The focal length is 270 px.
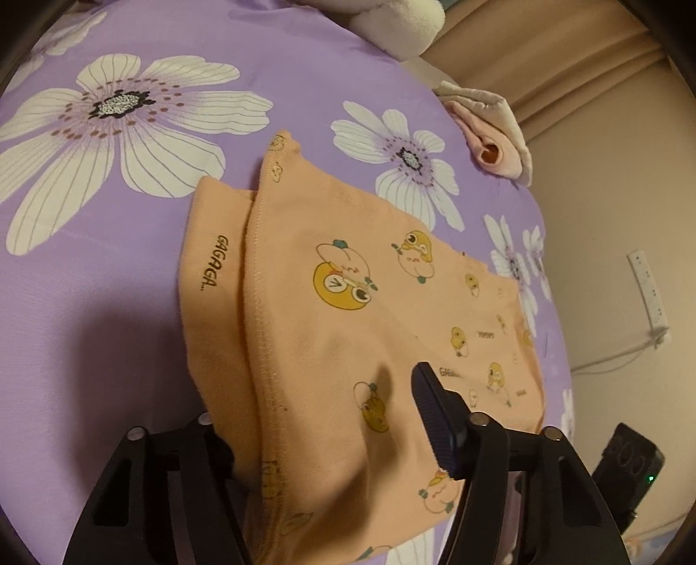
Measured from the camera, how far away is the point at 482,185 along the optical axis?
449 millimetres

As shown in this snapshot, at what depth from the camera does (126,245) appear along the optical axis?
0.092 metres

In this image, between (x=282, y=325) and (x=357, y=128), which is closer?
(x=282, y=325)

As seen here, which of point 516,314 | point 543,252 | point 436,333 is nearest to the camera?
point 436,333

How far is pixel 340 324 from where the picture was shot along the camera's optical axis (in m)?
0.132

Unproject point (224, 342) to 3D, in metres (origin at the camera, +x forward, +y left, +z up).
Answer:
(0.100, 0.049, -0.018)

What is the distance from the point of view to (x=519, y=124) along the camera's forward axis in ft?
3.331

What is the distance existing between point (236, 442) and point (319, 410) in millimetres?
38

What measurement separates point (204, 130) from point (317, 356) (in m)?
0.169

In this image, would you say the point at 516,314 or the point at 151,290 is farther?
the point at 516,314

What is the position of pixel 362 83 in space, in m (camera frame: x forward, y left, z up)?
(0.316, -0.025, 0.333)

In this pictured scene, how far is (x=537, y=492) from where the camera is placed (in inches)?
1.87

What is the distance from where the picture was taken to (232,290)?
0.356 ft

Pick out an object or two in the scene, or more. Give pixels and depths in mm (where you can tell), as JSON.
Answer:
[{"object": "power strip", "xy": [647, 287]}, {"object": "orange garment", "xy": [349, 282], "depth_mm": 146}, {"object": "purple flowered bedsheet", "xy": [87, 282]}]

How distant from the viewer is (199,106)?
0.474 ft

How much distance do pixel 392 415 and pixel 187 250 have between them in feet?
0.408

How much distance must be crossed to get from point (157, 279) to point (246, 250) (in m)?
0.045

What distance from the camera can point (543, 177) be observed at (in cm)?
103.2
